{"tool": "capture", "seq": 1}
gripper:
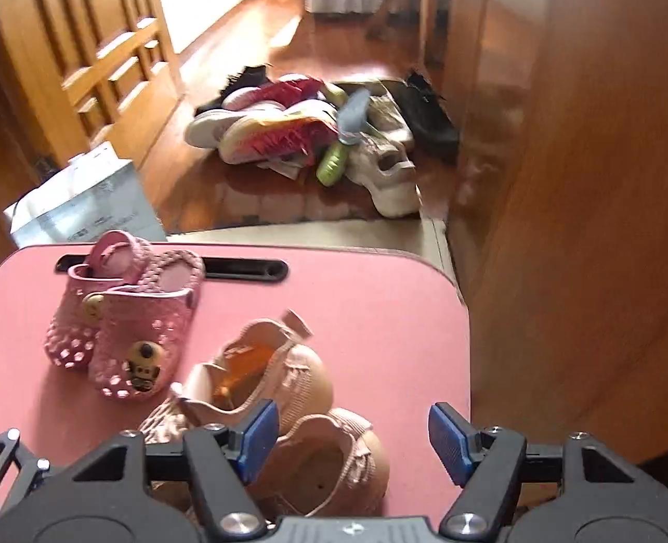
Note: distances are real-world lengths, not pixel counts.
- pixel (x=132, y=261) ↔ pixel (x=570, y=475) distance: 360 mm.
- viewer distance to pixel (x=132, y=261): 327 mm.
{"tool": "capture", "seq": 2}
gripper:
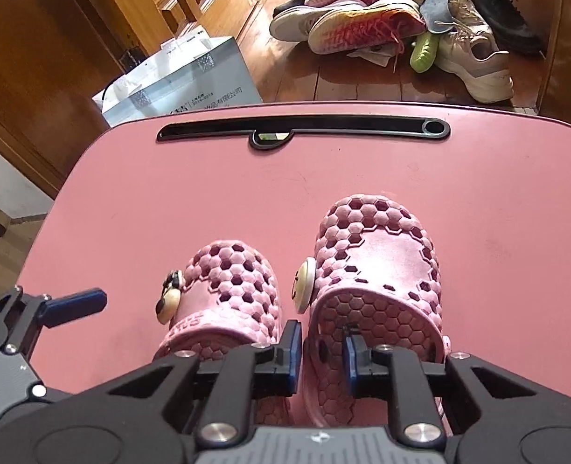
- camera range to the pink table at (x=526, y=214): 184 mm.
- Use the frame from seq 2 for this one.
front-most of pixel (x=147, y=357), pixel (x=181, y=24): Pixel (x=147, y=357).
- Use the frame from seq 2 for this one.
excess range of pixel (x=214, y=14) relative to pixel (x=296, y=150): 570 mm.
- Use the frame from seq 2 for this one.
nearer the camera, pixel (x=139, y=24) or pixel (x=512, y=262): Pixel (x=512, y=262).
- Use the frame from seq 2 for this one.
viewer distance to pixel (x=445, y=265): 189 mm.
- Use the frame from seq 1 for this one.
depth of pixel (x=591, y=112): 157 mm.
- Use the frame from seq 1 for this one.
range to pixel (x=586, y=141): 167 mm.
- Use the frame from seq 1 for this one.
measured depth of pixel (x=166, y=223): 803 mm.
